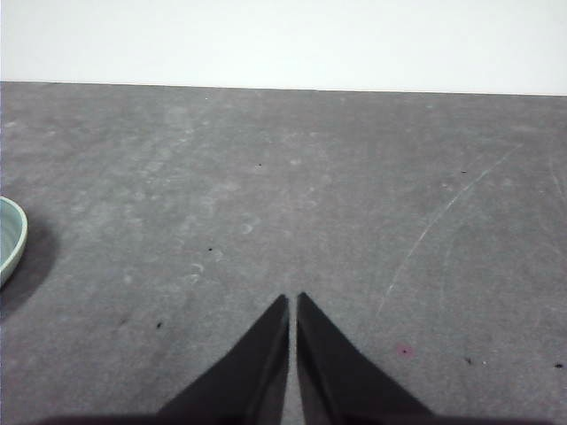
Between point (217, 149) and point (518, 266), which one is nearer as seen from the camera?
point (518, 266)

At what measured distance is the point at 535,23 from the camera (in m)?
0.616

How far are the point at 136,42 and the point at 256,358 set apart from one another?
2.344 feet

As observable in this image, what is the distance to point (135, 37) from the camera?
67.0 cm

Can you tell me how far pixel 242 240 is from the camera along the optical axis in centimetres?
34.8

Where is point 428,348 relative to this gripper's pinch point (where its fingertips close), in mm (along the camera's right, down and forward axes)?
(87, 58, 132)

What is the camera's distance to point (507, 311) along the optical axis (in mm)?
281

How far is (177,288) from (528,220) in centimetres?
31.8

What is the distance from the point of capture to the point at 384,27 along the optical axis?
636mm

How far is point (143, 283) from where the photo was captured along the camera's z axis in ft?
0.985

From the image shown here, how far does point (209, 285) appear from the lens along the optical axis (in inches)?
11.84

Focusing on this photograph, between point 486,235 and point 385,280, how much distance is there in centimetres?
11.6

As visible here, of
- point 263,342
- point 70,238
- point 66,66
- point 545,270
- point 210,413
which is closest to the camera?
point 210,413

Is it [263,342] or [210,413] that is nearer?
[210,413]

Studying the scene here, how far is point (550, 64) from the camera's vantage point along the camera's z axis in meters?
0.647

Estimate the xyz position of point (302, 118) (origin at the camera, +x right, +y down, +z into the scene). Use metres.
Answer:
(0.018, -0.139, 0.596)

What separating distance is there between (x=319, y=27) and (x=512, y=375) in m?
0.570

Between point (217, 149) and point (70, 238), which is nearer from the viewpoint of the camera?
point (70, 238)

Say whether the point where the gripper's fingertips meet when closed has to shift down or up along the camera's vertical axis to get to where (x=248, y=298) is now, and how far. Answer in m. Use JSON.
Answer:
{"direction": "down", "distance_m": 0.034}

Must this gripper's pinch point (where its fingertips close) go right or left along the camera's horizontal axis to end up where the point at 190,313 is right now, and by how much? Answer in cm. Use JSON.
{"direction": "left", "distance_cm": 7.0}

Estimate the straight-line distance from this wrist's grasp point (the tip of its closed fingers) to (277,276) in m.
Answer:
0.188

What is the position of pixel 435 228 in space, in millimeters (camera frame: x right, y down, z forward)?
(131, 16, 362)

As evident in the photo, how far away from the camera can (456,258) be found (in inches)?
12.94

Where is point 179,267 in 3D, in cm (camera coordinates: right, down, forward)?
(-8.8, 4.5, 31.6)

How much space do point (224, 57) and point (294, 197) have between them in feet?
1.258

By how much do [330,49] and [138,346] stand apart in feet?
1.842

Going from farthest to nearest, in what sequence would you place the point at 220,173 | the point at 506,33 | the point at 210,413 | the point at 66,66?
the point at 66,66, the point at 506,33, the point at 220,173, the point at 210,413
